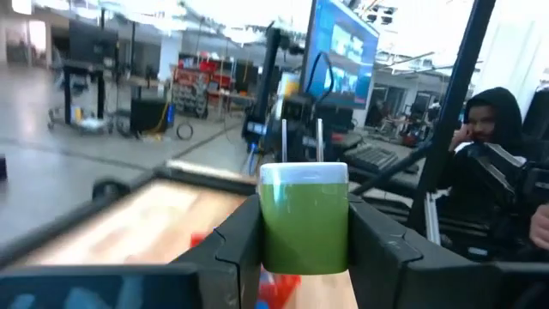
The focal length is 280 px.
width of the small green block in scene (mm) ... 26
estimated depth of the small green block (mm) ... 82
